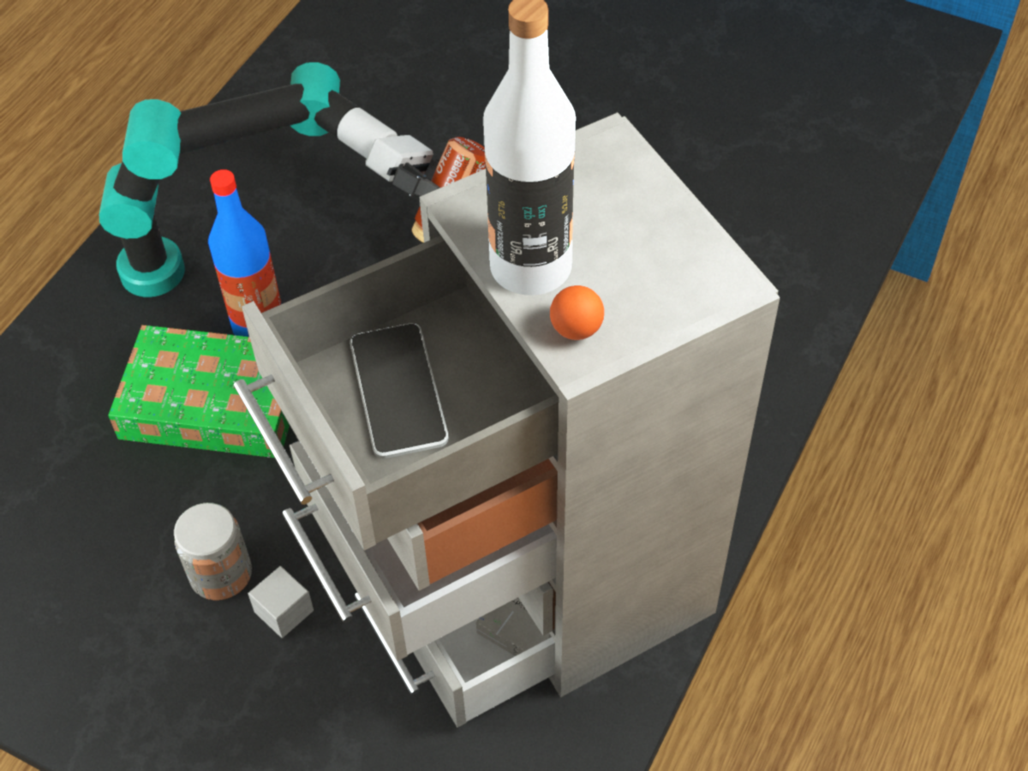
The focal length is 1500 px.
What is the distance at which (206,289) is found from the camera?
7.178 ft

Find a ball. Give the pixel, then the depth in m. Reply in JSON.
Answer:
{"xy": [576, 312], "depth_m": 1.301}

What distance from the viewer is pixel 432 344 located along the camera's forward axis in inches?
58.53

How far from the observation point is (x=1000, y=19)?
8.115 ft

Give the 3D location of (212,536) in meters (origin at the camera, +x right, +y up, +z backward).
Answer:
(-0.366, -0.183, -1.810)

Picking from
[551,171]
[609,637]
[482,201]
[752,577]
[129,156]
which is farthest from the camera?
[752,577]

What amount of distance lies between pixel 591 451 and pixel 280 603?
0.600m

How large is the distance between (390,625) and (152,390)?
67.5cm

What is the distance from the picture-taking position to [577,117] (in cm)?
238.2

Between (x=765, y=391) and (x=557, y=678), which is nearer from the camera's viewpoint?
(x=557, y=678)

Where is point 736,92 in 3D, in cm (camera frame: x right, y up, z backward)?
(35.8, 47.1, -240.9)

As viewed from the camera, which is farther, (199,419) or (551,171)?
(199,419)

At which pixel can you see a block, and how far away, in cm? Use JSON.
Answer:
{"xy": [281, 601], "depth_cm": 182.9}

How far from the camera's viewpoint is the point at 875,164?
231.2 centimetres

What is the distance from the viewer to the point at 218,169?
2.329 meters

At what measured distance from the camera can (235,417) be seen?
1983 mm

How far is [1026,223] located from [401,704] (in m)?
1.908

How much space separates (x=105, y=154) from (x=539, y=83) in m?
2.274

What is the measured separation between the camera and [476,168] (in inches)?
79.76
